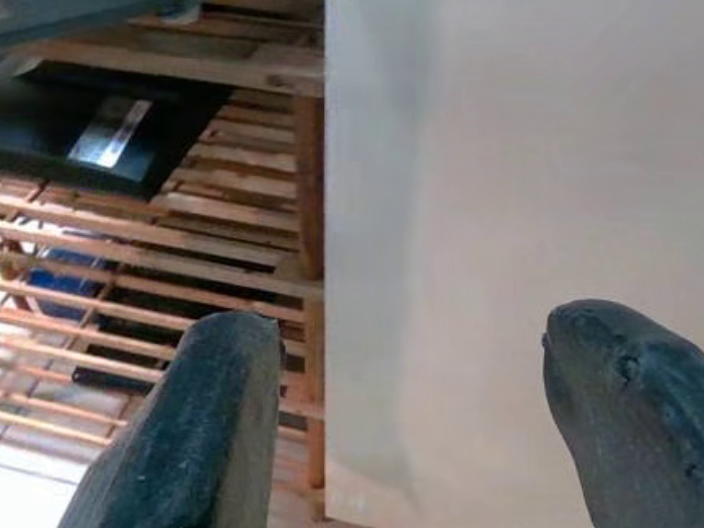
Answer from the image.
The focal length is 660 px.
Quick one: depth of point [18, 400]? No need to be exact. approximately 93cm
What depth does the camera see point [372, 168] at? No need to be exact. approximately 36cm
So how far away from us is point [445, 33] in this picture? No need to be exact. approximately 29cm
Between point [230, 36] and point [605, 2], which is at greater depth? point [230, 36]
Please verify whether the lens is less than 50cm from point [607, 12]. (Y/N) Y
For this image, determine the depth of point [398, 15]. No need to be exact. approximately 29cm
